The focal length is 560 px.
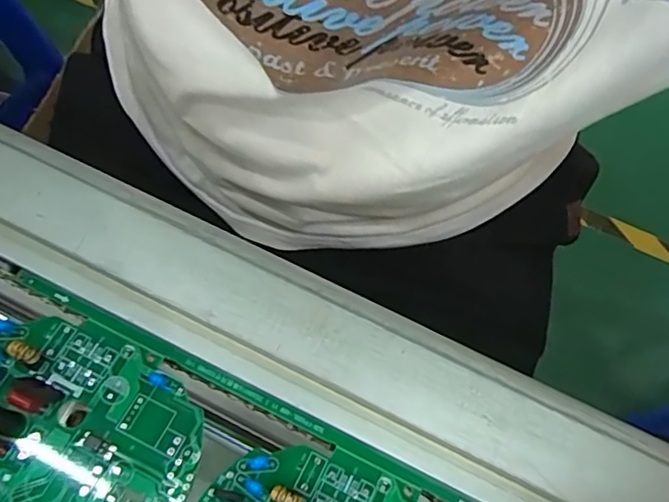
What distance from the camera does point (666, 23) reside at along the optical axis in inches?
6.71

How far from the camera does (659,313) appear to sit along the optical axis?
102.3 cm

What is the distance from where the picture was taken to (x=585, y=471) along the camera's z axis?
187mm

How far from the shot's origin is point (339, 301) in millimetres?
212

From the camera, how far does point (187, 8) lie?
27.9 cm

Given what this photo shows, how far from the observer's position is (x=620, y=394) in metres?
0.95

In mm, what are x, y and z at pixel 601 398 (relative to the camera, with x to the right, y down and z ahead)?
(463, 256, 953)

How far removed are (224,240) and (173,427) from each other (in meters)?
0.07

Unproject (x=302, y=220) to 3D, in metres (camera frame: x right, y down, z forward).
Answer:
(-0.020, -0.019, 0.359)

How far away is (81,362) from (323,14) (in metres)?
0.15

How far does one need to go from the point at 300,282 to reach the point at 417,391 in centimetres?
5.9

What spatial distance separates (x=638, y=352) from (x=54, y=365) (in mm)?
1029

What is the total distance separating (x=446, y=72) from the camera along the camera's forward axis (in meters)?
0.24

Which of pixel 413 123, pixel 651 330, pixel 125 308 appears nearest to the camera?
pixel 125 308

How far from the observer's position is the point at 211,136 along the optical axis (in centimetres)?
32.0

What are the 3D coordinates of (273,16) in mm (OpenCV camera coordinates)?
(-22, -87, 215)

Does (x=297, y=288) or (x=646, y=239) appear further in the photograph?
(x=646, y=239)

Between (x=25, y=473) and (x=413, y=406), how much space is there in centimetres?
13.4

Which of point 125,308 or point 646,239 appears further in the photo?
point 646,239

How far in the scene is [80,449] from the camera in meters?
0.20

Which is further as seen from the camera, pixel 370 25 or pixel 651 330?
pixel 651 330

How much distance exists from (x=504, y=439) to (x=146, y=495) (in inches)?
4.85

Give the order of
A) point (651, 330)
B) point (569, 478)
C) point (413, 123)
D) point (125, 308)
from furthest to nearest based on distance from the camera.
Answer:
point (651, 330)
point (413, 123)
point (125, 308)
point (569, 478)
